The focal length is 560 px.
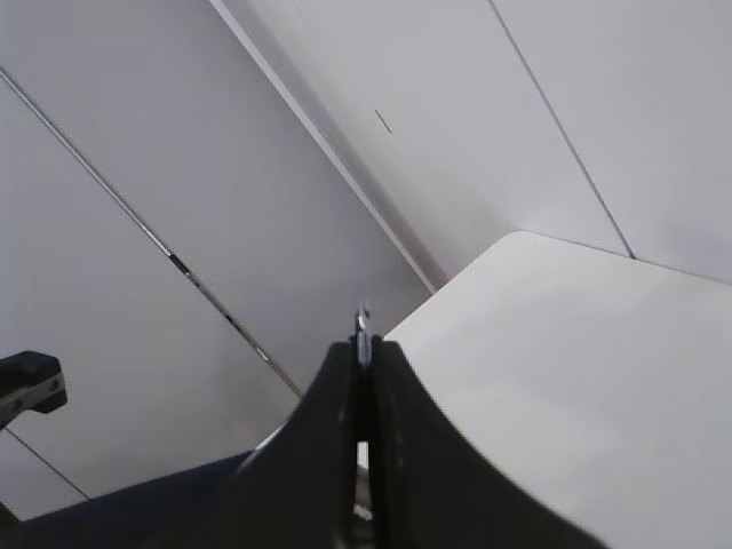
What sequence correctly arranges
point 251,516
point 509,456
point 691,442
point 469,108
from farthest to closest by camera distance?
point 469,108 > point 509,456 > point 691,442 > point 251,516

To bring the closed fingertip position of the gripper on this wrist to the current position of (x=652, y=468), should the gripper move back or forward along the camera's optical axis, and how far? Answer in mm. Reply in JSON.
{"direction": "forward", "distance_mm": 254}

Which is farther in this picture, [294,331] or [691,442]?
[294,331]

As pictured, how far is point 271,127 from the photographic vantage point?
1.079 metres

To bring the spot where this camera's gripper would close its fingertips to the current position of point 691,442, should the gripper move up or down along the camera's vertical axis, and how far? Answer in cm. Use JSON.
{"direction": "down", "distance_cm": 9.9}

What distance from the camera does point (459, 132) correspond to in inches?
25.25

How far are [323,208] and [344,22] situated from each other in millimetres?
509

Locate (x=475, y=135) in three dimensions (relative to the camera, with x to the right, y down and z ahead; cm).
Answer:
(11.7, -12.8, 61.4)

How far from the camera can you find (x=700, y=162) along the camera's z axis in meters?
0.375

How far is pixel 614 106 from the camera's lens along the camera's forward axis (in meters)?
0.402

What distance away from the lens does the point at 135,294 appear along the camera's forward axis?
3.341 feet

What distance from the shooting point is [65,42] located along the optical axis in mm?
921

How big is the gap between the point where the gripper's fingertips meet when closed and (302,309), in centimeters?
105.3

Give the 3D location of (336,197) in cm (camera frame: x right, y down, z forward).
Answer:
(-6.5, -11.5, 115.6)

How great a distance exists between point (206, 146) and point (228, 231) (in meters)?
0.162

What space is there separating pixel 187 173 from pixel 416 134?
1.592ft

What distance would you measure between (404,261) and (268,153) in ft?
1.245

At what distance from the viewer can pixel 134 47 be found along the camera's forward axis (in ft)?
3.160

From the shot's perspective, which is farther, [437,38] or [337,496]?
[437,38]

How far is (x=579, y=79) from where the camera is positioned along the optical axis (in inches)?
16.19

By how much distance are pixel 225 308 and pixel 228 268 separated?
0.259ft

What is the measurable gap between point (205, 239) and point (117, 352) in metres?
0.255

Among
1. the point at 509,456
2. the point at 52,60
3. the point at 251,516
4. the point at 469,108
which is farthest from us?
the point at 52,60

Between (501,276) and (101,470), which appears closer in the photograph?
(501,276)

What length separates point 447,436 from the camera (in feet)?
0.261

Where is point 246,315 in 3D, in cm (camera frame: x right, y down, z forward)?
(-24.1, 12.3, 111.0)

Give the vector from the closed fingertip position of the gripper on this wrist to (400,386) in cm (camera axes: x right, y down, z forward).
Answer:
(0.7, -0.3, -2.8)
